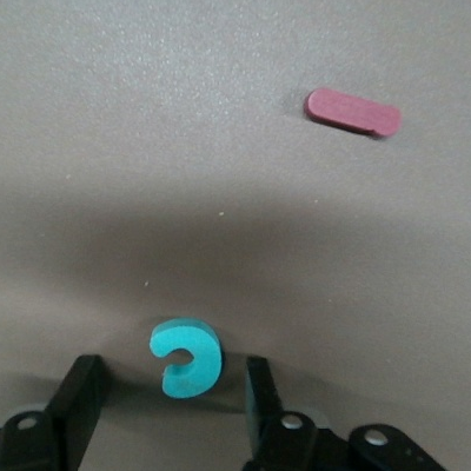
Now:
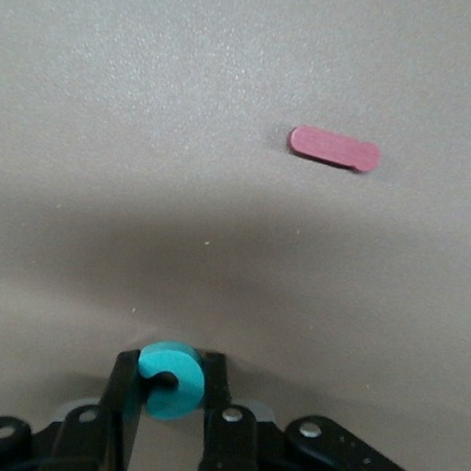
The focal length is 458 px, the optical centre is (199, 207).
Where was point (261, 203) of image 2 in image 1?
[278, 171]
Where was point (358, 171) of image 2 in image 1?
[378, 136]
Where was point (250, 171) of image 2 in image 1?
[265, 138]
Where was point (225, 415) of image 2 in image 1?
on the gripper
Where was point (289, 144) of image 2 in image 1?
[306, 109]
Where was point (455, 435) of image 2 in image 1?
out of view
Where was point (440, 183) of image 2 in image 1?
[464, 148]
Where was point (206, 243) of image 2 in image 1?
[221, 213]
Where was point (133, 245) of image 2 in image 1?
[145, 216]
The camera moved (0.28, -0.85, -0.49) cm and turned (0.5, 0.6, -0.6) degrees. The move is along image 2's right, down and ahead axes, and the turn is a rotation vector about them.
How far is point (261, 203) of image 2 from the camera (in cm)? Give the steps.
Same point in image 1: (278, 171)
Lens distortion: small
Without the rotation = (278, 171) rotated by (-0.5, -0.6, 0.6) degrees = (273, 176)
Disparity in y = 176 - 203 = -27 px
Pixels from centre = 176 - 207 = -31 px
Depth = (focal length * move down - pixels from centre * move ahead) / disparity = (458 * (-0.85) - (-31) * (-0.49)) / (-27) = (-389.3 - 15.19) / (-27) = -404.49 / (-27) = 15.0 cm
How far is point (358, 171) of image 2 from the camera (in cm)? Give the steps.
Same point in image 1: (378, 136)
Lens distortion: small
Without the rotation = (378, 136) rotated by (-0.5, -0.6, 0.6) degrees = (373, 142)
Disparity in y = 142 - 171 = -29 px
Pixels from centre = 142 - 207 = -65 px
Depth = (focal length * move down - pixels from centre * move ahead) / disparity = (458 * (-0.85) - (-65) * (-0.49)) / (-29) = (-389.3 - 31.85) / (-29) = -421.15 / (-29) = 14.5 cm
